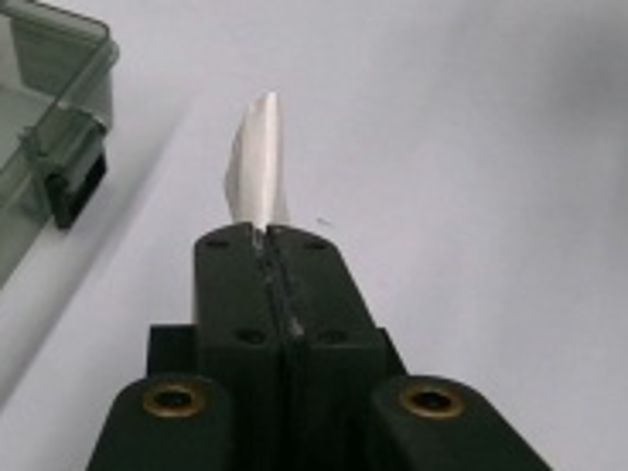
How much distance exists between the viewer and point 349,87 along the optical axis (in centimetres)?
28.7

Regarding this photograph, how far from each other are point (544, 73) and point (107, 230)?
0.598 ft

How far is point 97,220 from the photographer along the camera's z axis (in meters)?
0.234

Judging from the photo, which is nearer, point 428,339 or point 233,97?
point 428,339

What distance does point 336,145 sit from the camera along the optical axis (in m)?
0.268

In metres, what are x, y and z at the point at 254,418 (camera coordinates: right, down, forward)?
(-0.007, 0.021, 0.084)

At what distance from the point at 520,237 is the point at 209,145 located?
0.109 m

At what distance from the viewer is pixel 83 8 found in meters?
0.290

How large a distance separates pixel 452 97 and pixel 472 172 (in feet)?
0.119

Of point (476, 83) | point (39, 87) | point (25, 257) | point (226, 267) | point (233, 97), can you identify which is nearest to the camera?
point (226, 267)

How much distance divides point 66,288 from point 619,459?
16.7 cm

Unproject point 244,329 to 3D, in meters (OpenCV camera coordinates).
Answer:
(-0.009, 0.011, 0.088)

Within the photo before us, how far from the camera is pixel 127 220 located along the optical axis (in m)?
0.236

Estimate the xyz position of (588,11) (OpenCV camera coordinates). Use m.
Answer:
(0.113, -0.093, 0.335)

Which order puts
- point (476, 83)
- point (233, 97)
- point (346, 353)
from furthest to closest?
1. point (476, 83)
2. point (233, 97)
3. point (346, 353)

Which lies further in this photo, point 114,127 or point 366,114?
point 366,114

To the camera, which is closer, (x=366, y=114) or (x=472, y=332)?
(x=472, y=332)

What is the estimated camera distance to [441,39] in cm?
31.1

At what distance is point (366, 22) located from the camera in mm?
310

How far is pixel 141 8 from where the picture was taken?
0.967 ft

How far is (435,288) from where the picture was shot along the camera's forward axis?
9.43 inches

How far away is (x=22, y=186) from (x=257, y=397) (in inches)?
5.61

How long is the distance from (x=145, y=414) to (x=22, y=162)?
146 mm
